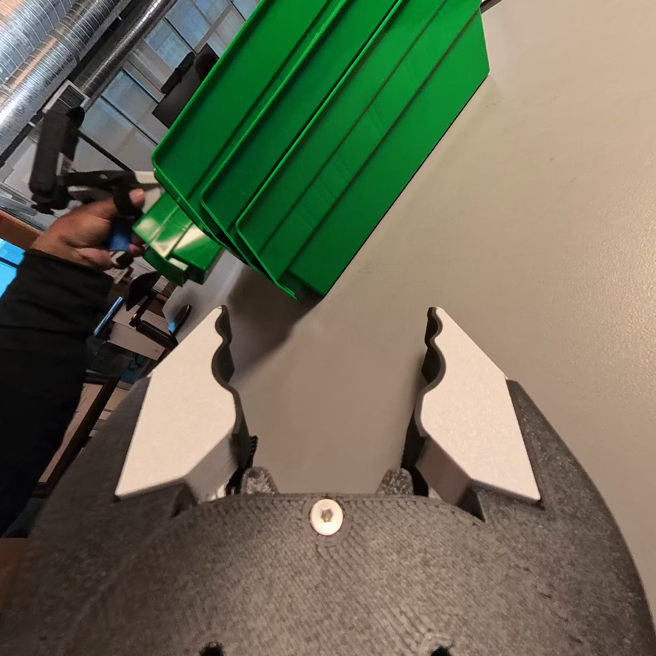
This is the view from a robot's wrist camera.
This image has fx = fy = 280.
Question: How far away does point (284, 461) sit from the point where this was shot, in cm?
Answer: around 19.4 cm

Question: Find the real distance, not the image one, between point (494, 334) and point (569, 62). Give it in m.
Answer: around 0.222 m

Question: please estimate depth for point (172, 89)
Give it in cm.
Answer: around 440.6 cm

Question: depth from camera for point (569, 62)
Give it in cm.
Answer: around 19.9 cm

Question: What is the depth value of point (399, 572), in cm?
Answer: around 4.4 cm

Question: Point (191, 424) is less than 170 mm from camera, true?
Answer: yes

